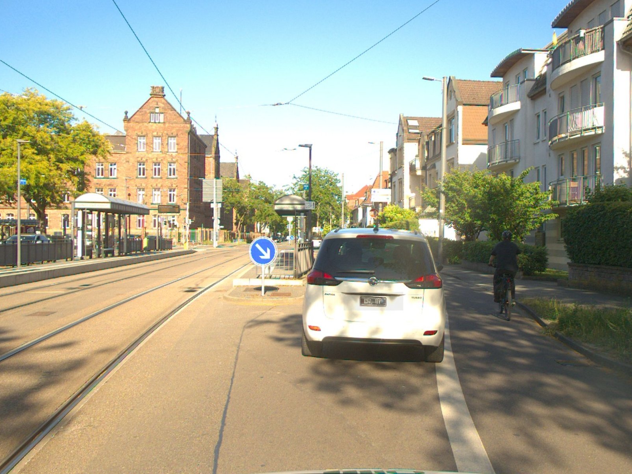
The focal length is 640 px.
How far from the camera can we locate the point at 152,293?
17034 mm

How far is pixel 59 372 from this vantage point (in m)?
7.34

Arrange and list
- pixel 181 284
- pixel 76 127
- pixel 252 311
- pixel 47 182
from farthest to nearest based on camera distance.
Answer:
pixel 76 127, pixel 47 182, pixel 181 284, pixel 252 311

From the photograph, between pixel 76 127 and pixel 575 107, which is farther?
pixel 76 127

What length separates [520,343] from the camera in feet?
31.7

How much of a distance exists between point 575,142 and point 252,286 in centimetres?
1781

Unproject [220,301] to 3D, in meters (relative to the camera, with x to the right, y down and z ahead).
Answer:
(-2.20, 1.42, 14.85)

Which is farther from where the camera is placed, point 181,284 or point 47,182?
point 47,182

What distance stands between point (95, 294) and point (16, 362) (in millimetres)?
8853

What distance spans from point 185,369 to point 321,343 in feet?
5.50

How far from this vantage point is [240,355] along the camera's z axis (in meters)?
8.28

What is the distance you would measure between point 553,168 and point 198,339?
984 inches

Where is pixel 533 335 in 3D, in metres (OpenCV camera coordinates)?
(3.63, 1.57, 10.52)

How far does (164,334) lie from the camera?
10011 mm

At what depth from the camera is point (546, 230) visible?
31.0 m

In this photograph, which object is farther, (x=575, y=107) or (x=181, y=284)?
(x=575, y=107)

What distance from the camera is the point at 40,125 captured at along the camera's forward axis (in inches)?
2251

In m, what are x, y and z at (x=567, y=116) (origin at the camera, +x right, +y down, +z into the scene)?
(10.81, -4.95, 27.02)

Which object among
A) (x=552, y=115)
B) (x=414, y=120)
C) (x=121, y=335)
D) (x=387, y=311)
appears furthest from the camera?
(x=414, y=120)

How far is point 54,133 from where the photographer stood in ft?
176

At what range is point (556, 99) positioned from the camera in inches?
1182

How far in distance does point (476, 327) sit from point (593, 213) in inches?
308

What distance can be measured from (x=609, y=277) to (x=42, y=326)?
13630 millimetres
